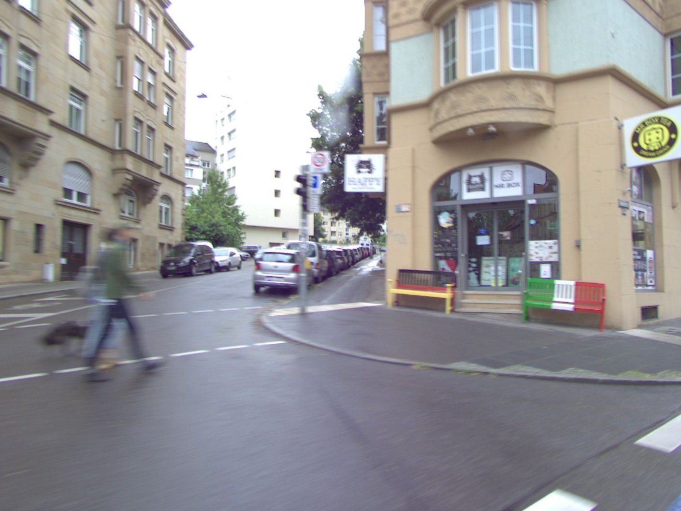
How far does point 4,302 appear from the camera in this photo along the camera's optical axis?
13.6 meters

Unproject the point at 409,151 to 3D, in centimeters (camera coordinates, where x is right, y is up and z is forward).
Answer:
(177, 262, 1258)

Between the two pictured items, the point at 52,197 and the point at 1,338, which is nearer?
the point at 1,338

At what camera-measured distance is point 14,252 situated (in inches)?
733

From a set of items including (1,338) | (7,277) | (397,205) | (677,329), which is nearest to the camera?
(1,338)

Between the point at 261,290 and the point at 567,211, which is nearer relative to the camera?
the point at 567,211

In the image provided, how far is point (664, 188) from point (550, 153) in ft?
12.4

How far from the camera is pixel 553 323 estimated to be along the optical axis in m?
10.4

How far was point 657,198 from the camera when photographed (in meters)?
12.6

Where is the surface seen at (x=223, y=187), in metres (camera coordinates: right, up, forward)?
(-15.72, 8.76, 63.20)

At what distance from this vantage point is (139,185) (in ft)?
93.0

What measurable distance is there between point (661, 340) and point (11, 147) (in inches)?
860

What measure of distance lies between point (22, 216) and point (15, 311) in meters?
10.4

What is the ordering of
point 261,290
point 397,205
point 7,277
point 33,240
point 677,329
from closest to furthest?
point 677,329 → point 397,205 → point 261,290 → point 7,277 → point 33,240

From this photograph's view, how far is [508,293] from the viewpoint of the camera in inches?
457

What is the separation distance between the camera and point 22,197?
62.5 ft

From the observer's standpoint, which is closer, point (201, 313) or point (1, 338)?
point (1, 338)

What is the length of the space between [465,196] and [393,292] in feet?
9.65

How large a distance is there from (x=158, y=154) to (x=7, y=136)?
41.6 feet

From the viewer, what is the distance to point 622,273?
404 inches

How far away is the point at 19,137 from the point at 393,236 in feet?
53.3

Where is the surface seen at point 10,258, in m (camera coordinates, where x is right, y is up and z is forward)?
(-13.15, -0.14, 18.45)

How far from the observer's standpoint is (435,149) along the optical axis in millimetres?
12319
